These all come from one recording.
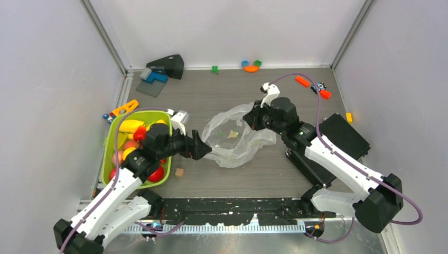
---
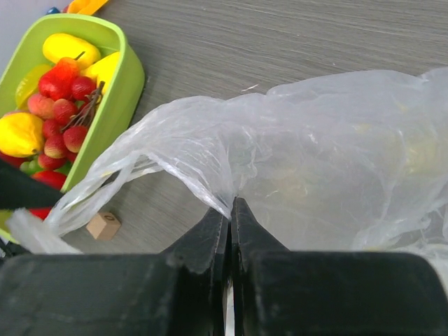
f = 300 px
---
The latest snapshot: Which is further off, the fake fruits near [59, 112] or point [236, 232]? the fake fruits near [59, 112]
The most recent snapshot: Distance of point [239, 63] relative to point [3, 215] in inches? 17.6 inches
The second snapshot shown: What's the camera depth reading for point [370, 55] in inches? 14.1 inches
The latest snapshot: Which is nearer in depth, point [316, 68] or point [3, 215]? point [316, 68]
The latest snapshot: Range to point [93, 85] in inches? 19.0 inches
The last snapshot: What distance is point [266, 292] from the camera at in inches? 1.3 inches
